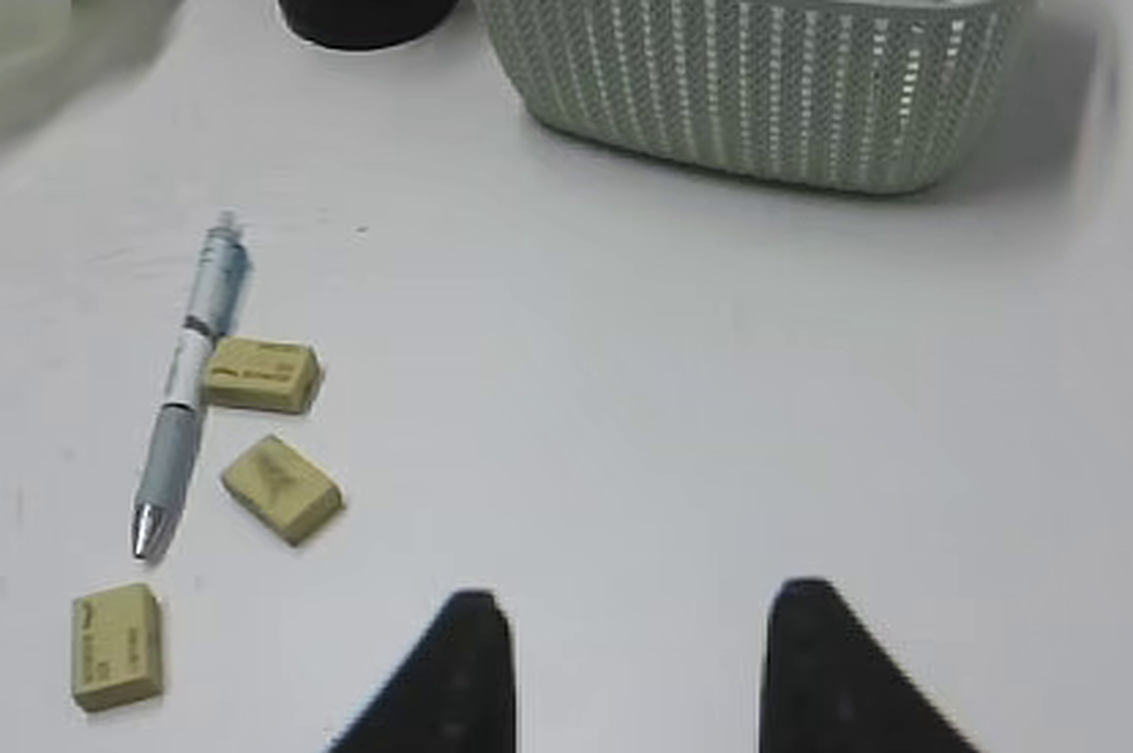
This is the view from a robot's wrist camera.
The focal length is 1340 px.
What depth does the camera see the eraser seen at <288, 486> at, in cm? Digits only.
40.0
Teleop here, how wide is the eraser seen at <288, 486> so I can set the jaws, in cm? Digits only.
2.2
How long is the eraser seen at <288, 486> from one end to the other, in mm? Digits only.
35
